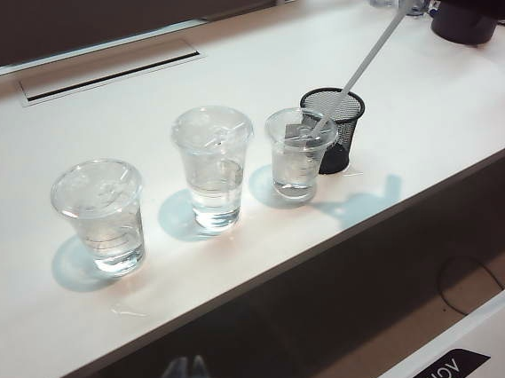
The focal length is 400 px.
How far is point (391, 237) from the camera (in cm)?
147.5
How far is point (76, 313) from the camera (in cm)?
47.3
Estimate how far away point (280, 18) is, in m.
1.04
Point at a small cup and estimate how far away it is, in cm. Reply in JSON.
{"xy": [95, 194], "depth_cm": 43.1}
